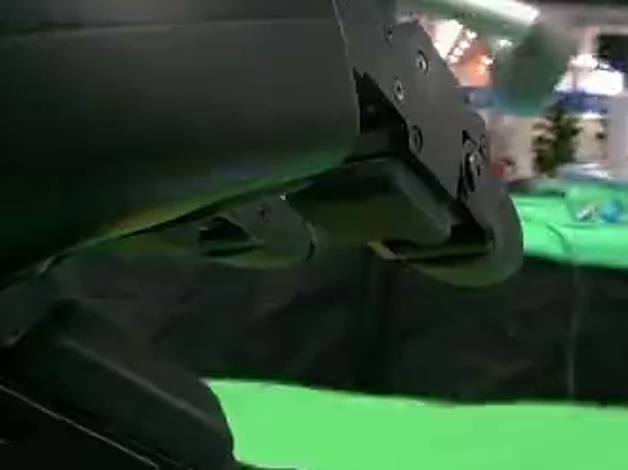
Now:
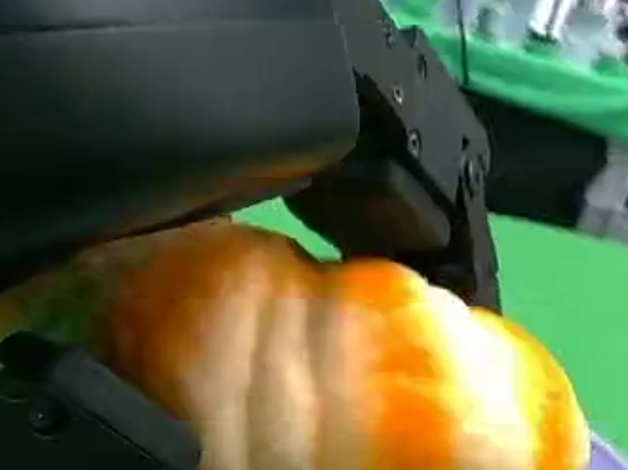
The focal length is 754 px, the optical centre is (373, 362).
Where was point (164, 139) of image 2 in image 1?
on the gripper
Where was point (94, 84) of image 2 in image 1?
on the gripper
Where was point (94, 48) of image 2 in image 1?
on the gripper
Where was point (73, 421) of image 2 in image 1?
on the gripper
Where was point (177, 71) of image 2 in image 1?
on the gripper
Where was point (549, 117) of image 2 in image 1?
out of view
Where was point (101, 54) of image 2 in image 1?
on the gripper
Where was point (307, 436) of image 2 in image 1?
out of view
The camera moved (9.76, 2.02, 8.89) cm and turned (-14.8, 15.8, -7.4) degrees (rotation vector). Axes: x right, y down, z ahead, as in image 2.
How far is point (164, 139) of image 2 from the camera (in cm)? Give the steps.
Match in image 1: it moves with the camera, so can't triangulate
Depth by eye ≈ 6.7 cm
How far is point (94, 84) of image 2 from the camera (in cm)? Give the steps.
Match in image 1: it moves with the camera, so can't triangulate
Depth by eye ≈ 6.2 cm
